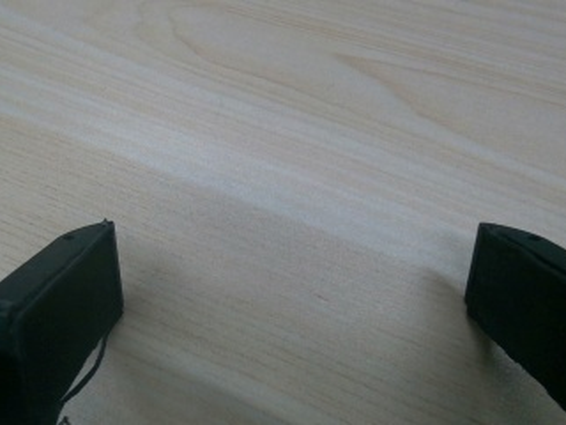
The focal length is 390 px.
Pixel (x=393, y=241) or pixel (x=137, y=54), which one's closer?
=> pixel (x=393, y=241)
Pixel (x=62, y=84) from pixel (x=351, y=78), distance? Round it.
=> 0.10 meters
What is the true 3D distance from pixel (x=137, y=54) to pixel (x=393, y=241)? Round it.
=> 0.11 meters
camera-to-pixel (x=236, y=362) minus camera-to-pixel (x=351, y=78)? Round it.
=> -0.04 meters
